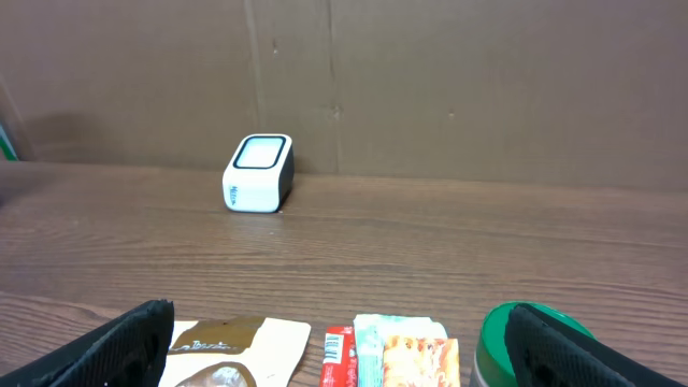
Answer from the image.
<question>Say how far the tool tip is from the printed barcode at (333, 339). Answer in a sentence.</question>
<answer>The straight-line distance between the gripper tips and the printed barcode at (333, 339) is 23.0 cm.</answer>
